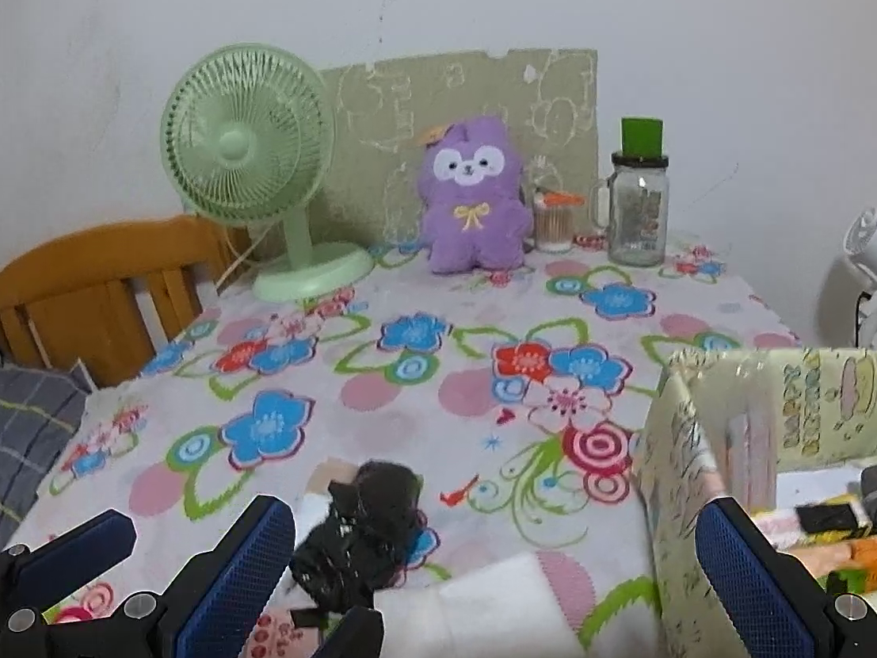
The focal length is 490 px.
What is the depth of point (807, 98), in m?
0.577
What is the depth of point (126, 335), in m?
0.780
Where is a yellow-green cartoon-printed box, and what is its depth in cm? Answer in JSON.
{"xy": [838, 404], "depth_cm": 23.7}
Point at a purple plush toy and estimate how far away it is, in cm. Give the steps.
Pixel: (478, 221)
Endpoints: (421, 197), (519, 191)
Size in pixels = √((519 - 421)² + (197 - 191)²) = 98 px
Actual size ≈ 12.6 cm
Depth = focal length · actual size / size in pixels = 490 · 12.6 / 98 = 63.0 cm
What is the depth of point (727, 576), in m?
0.090
